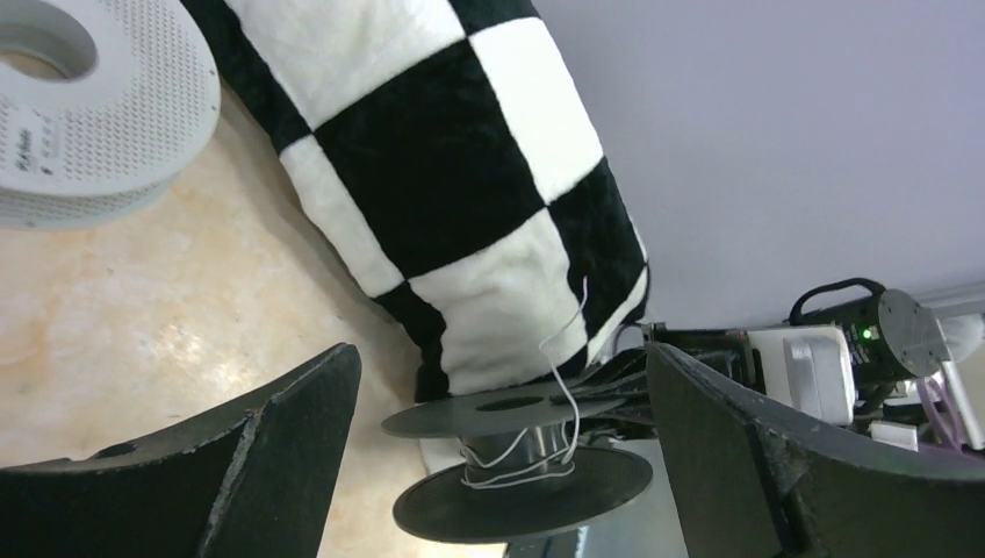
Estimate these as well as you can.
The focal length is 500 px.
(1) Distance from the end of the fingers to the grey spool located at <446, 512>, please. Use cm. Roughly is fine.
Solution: About 24 cm.
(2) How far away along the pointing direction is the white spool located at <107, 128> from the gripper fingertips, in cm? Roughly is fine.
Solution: About 19 cm.
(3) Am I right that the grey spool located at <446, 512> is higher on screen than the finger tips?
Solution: No.
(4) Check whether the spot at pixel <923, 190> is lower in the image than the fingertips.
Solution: No.
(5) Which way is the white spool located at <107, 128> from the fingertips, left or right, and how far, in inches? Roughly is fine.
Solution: Left by 10 in.
